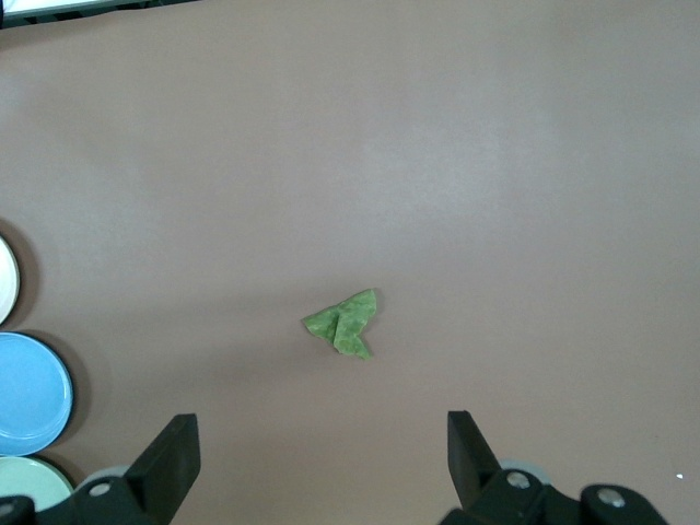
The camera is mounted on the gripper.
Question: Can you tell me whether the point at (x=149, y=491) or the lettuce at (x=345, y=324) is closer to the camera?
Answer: The point at (x=149, y=491).

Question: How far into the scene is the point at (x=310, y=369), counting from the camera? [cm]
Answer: Around 65.2 centimetres.

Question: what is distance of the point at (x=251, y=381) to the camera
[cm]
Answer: Around 65.7 centimetres.

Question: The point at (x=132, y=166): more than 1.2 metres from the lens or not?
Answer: No.

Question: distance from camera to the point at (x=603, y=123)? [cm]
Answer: Around 60.2 centimetres.

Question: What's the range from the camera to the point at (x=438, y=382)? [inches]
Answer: Around 25.4 inches.

